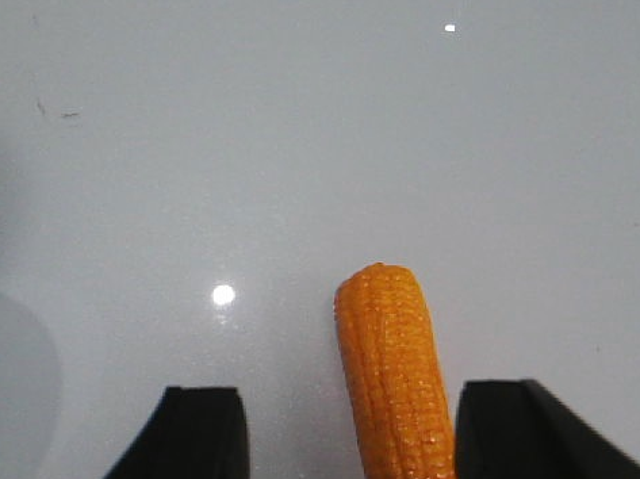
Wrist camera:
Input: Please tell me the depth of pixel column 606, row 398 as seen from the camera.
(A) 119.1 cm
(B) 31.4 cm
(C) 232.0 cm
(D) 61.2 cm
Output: (B) 31.4 cm
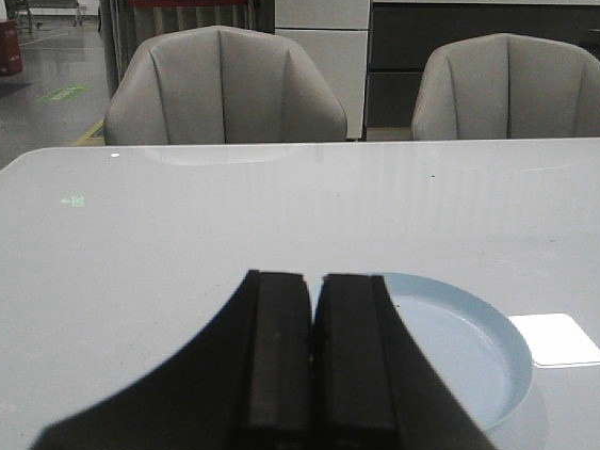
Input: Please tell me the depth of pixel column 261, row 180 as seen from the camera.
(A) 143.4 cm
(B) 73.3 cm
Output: (B) 73.3 cm
